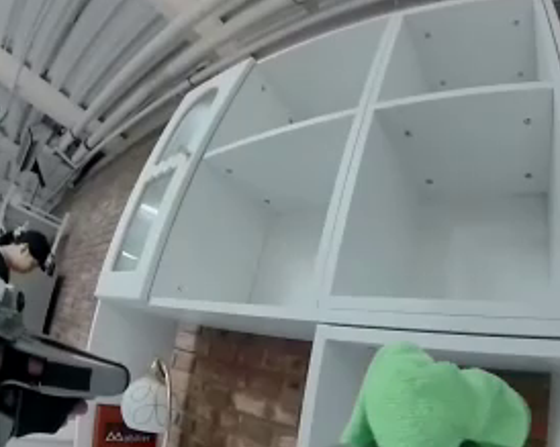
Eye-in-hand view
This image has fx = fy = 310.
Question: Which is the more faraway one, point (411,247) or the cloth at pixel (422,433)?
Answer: My answer is point (411,247).

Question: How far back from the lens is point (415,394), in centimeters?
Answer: The depth is 8.1 cm.

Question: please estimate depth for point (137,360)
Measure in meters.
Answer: Around 0.844 m.

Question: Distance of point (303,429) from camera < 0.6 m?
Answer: yes

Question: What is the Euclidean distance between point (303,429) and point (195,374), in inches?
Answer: It's about 29.2 in.

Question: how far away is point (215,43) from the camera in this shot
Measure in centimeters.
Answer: About 166.2 cm.

